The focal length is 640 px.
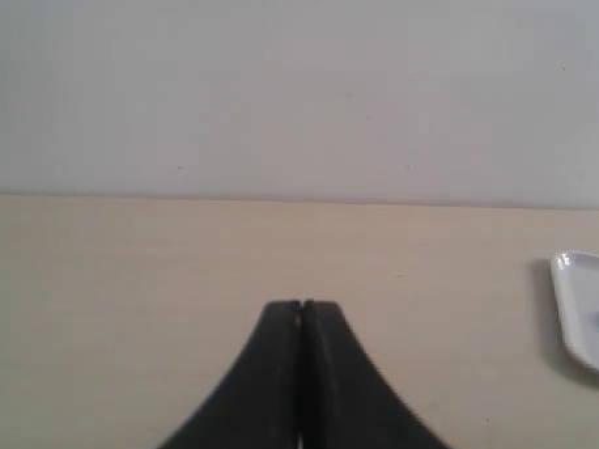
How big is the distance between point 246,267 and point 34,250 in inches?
7.23

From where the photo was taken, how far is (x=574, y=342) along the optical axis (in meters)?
0.509

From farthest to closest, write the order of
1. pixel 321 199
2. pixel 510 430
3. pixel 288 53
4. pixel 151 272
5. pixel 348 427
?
pixel 321 199 > pixel 288 53 > pixel 151 272 > pixel 510 430 > pixel 348 427

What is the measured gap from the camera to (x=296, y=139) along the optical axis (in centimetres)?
66.0

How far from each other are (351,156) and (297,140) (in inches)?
2.40

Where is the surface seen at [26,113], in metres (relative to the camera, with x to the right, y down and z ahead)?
(-0.262, -0.107, 0.616)

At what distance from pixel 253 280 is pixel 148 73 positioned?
8.84 inches

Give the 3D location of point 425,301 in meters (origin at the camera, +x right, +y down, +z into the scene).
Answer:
(0.106, 0.064, 0.546)

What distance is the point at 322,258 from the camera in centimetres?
59.6

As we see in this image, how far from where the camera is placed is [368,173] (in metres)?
0.691

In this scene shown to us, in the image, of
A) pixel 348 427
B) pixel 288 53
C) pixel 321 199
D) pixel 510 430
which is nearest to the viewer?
pixel 348 427

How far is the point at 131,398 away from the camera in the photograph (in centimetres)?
41.8

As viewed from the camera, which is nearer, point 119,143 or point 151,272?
point 151,272

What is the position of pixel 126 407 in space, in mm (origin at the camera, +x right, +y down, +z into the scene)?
(-107, 113, 410)

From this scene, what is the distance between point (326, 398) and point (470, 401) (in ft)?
1.268

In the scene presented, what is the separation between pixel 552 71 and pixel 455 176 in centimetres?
14.4

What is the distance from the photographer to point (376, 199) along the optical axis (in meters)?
0.710

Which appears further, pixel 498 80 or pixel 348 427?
pixel 498 80

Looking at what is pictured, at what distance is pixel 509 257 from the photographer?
0.629 meters

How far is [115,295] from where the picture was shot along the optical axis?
1.694 feet

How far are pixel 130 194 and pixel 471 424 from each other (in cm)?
41.4

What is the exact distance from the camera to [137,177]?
66.5 cm

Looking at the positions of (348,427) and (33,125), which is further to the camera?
(33,125)
